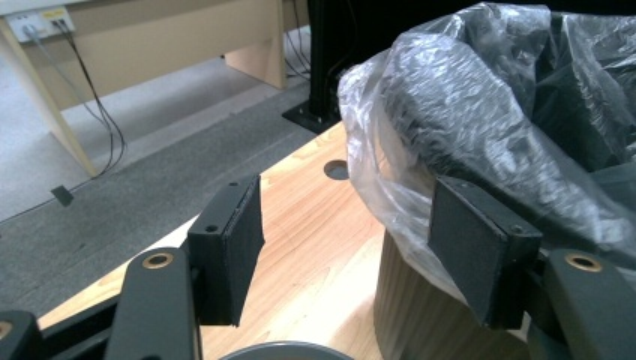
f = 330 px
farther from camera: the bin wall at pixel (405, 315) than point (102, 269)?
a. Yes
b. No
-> b.
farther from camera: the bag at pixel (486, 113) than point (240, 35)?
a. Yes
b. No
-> b.
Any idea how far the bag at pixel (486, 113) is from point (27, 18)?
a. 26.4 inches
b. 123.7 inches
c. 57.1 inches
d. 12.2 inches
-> c.
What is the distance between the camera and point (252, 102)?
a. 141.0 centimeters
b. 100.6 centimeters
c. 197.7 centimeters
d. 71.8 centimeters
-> c.
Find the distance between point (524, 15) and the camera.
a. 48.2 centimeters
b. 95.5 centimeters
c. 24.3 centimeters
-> c.
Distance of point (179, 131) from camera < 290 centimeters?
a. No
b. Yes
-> b.
